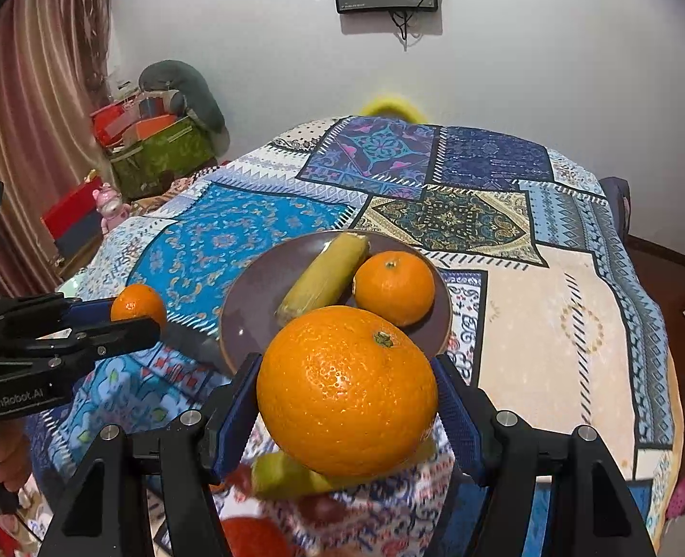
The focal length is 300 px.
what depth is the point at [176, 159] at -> Approx. 125.7 centimeters
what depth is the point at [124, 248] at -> Approx. 32.7 centimeters
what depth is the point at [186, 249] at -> Approx. 33.3 centimeters
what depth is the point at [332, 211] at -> Approx. 39.8 centimeters
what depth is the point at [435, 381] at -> Approx. 9.6 centimeters
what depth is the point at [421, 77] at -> Approx. 99.6 centimeters
